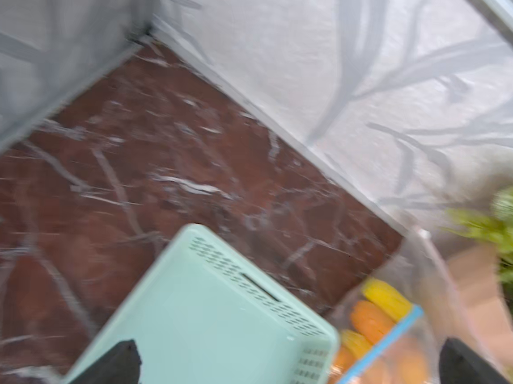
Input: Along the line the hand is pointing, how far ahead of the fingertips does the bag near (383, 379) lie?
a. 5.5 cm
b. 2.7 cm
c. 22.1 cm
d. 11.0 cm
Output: c
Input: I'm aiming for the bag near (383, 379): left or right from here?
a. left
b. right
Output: b
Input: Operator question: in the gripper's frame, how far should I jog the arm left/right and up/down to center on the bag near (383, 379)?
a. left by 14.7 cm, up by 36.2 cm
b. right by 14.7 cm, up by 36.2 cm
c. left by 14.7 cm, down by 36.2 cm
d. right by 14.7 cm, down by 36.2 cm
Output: d
